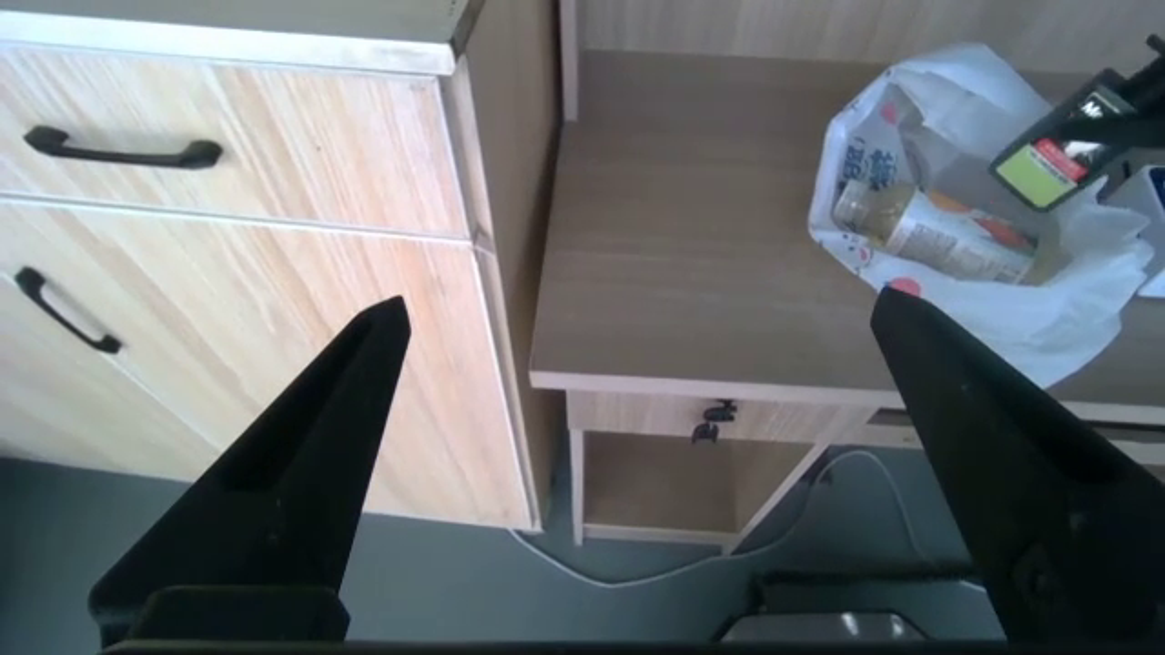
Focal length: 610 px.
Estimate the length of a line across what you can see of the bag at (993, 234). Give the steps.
Real size ≈ 27.4 cm
Opposite edges: (857, 98), (1106, 346)
Size in pixels = √((1106 - 857)² + (346 - 98)²) = 351 px
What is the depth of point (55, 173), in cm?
43.6
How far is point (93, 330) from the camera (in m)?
0.627
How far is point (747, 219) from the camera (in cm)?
60.7
